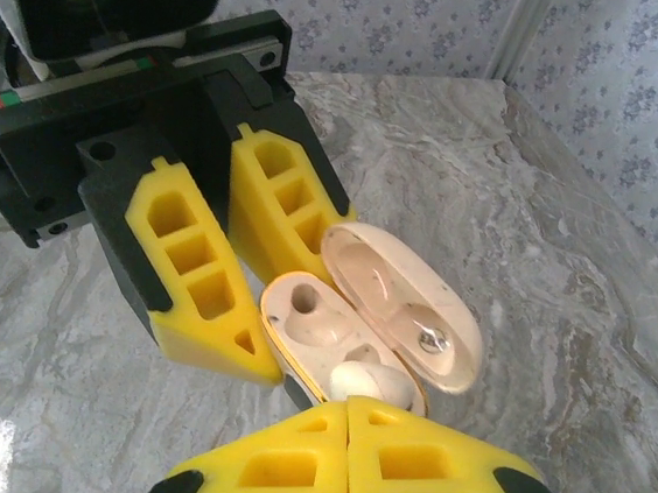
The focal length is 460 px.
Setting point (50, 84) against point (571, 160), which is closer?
point (50, 84)

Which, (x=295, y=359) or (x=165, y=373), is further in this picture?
(x=165, y=373)

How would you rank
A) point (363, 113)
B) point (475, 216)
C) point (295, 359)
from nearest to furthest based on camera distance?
point (295, 359), point (475, 216), point (363, 113)

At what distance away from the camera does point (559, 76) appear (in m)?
0.669

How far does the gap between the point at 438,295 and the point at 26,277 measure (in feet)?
1.258

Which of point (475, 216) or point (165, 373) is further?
point (475, 216)

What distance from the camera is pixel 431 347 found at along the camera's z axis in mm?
112

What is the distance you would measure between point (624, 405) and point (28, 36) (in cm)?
47.1

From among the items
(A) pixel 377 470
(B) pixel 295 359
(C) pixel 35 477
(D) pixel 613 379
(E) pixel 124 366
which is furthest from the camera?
(D) pixel 613 379

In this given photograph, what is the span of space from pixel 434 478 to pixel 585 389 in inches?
15.42

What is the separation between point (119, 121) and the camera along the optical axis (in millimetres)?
126

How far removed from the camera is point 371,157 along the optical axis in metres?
0.558

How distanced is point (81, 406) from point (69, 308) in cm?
8.4

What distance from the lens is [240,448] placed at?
7.2cm

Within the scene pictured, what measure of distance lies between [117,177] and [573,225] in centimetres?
54.9

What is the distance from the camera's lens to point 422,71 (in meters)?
0.772

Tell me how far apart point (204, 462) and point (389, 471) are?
2.8 cm

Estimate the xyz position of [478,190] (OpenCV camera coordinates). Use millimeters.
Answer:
(184, -69, 552)

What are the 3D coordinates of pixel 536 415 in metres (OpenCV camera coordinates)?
(0.171, 0.140, 0.367)

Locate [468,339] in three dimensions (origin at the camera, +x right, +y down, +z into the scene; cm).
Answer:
(3.2, 2.1, 10.3)

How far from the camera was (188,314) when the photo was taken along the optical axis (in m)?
0.110

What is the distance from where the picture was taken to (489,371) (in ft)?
1.273

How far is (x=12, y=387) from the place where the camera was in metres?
0.319
